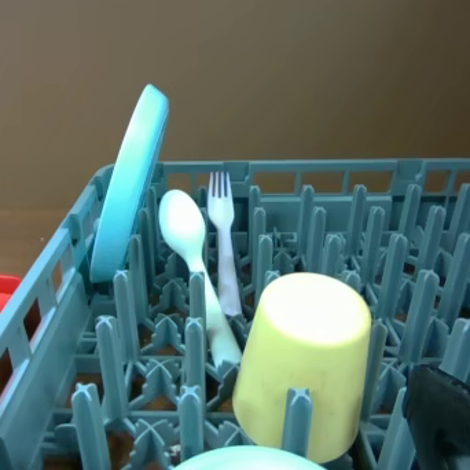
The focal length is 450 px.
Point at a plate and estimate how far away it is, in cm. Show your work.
Position in the image: (131, 182)
Edge pixels: (97, 282), (159, 91)
Apparent span = √((159 − 97)² + (282 − 91)²) = 201 px
True span ≈ 15.7 cm
Distance = focal length × true span ÷ apparent span = 450 × 15.7 ÷ 201 = 35.1 cm
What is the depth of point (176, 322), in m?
0.365
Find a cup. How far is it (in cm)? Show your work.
Position in the image: (308, 360)
Edge pixels: (245, 350), (365, 380)
Apparent span = √((365 − 245)² + (380 − 350)²) = 124 px
True span ≈ 6.4 cm
Distance = focal length × true span ÷ apparent span = 450 × 6.4 ÷ 124 = 23.2 cm
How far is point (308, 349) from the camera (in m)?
0.214
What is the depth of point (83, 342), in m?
0.357
